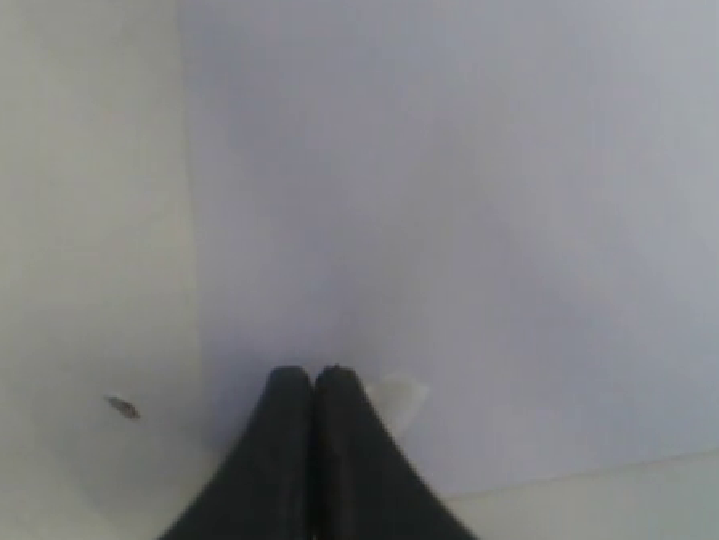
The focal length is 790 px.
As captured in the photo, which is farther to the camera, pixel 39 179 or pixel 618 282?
pixel 618 282

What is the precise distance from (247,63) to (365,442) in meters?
0.062

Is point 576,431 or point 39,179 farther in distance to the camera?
point 576,431

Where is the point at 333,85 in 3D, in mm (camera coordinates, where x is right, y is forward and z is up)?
(-4, 126, 30)

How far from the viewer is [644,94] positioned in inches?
5.70

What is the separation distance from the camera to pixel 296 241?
0.126 meters

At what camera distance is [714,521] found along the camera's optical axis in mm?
157

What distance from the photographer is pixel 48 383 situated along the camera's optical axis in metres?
0.116

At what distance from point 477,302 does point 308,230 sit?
3.2 cm

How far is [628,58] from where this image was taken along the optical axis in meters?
0.143

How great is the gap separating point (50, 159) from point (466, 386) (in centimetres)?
7.7

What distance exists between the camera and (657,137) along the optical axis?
146 mm

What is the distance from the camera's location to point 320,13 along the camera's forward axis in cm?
12.5

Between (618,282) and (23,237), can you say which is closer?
(23,237)

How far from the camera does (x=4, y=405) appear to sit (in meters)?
0.114

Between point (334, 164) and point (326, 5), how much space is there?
26 millimetres

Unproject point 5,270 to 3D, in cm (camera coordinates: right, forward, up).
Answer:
(-5.2, 11.3, 0.0)

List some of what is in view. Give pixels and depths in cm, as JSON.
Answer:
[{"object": "paper", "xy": [498, 156], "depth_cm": 13.7}]
